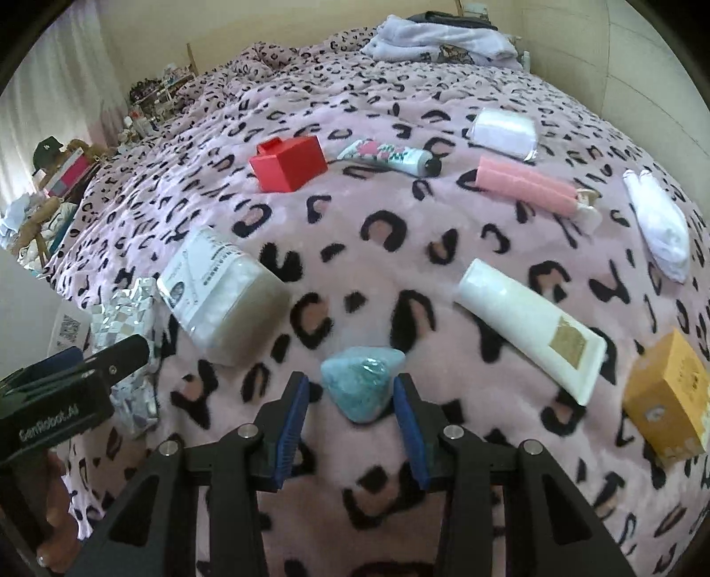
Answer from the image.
depth of the spot at (361, 234)
Answer:
About 17.7 cm
Looking at this photo, is the spot at (389, 474) or the spot at (159, 204) farther from where the picture was taken?
Answer:
The spot at (159, 204)
How far from the camera would you say the spot at (407, 123) is?
Answer:
About 25.0 cm
